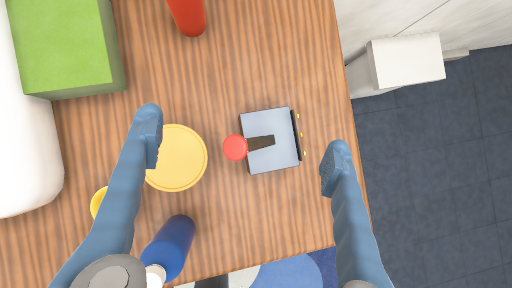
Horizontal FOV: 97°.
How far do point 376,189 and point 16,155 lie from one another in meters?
1.609

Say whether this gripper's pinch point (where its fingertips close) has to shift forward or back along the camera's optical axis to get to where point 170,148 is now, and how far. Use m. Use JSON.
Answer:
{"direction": "forward", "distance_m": 0.221}

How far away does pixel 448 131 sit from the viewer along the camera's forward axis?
1519mm

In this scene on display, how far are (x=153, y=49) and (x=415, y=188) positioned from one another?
1.691m

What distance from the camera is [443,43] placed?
1.263m

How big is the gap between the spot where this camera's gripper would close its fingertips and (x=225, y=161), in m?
0.315

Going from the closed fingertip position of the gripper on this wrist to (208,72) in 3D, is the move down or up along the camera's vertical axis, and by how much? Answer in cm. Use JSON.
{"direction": "up", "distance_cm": 14.8}

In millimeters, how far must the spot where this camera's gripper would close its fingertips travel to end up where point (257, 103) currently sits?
328

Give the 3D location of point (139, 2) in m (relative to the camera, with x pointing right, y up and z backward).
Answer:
(-0.238, 0.290, -0.463)

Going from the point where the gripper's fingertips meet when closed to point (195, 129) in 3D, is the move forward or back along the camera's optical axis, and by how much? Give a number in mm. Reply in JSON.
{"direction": "forward", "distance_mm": 299}

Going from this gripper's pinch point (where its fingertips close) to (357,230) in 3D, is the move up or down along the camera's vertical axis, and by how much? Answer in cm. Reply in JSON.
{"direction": "down", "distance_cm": 4.2}

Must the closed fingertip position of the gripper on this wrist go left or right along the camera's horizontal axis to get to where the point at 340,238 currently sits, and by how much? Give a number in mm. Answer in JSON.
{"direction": "right", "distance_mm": 49}

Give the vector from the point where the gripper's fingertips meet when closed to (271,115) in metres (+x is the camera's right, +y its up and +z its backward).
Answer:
(0.037, 0.051, -0.259)

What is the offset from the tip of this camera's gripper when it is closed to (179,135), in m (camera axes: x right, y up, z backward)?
(-0.128, 0.012, -0.224)

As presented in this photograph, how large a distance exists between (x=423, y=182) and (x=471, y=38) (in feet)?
2.887

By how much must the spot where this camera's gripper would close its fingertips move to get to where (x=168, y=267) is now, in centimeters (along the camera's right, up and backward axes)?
(-11.6, -17.7, -14.1)

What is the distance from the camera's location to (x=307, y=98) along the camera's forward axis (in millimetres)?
508

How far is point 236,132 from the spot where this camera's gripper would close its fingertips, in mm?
313

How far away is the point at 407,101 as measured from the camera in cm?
148.0

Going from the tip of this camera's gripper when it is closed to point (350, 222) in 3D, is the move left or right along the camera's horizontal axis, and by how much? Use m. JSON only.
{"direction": "right", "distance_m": 0.052}
